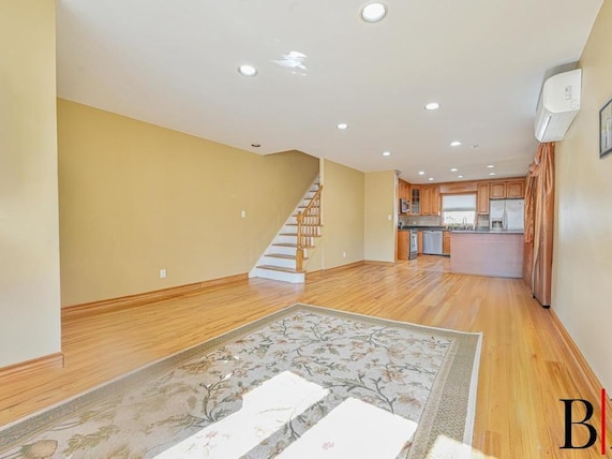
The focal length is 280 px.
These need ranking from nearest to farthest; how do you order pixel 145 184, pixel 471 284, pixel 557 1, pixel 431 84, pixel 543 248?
pixel 557 1
pixel 431 84
pixel 543 248
pixel 145 184
pixel 471 284

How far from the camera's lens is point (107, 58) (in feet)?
7.86

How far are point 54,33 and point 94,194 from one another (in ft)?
6.20

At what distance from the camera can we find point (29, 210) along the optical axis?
1.94m

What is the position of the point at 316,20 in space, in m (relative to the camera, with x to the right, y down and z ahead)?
(0.08, -1.41, 1.88)

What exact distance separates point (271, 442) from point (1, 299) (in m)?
1.93

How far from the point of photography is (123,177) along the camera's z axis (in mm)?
3667

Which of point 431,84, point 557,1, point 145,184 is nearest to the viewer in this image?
point 557,1

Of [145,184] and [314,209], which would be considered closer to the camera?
[145,184]

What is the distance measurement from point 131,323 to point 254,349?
158 cm

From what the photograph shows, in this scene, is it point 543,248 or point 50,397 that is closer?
point 50,397

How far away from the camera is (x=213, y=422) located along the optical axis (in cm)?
150

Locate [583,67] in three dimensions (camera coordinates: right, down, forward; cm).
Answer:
(214, -125, 205)

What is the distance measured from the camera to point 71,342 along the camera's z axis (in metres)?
2.58

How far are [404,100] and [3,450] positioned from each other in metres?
3.84

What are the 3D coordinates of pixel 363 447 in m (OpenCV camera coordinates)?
(0.27, 1.01, 1.28)

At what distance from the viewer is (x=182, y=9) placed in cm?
182

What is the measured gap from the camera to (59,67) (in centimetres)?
256

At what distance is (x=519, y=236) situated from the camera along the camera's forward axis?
5.21 metres

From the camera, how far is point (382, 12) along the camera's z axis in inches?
69.6

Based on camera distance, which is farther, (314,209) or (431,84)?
(314,209)

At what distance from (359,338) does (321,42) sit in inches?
97.1

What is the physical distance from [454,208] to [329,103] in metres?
7.53
